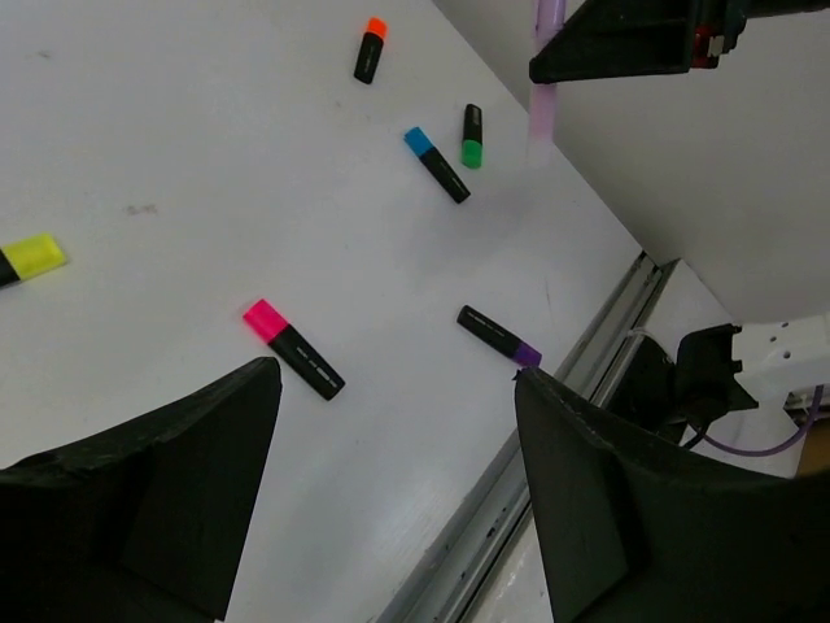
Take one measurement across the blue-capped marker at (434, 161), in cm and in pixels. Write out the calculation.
Real size ~ 10.4 cm
Endpoints: (410, 131), (464, 199)
Size in pixels = sqrt((464 - 410)**2 + (199 - 131)**2) = 87 px
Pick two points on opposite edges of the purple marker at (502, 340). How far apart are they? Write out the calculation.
Real size ~ 10.8 cm
Endpoints: (459, 313), (539, 364)
Size in pixels = sqrt((539 - 459)**2 + (364 - 313)**2) = 95 px
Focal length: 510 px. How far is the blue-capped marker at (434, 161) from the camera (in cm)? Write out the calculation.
Depth = focal length * real size / size in pixels = 510 * 10.4 / 87 = 61.0 cm
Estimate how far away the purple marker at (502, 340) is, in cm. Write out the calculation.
Depth = focal length * real size / size in pixels = 510 * 10.8 / 95 = 58.0 cm
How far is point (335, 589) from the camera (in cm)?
39.3
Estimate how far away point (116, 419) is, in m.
0.37
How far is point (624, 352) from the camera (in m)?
0.65
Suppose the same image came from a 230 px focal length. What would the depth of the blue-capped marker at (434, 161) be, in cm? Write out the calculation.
Depth = focal length * real size / size in pixels = 230 * 10.4 / 87 = 27.5 cm
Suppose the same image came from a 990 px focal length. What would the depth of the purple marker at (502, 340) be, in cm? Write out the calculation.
Depth = focal length * real size / size in pixels = 990 * 10.8 / 95 = 112.5 cm
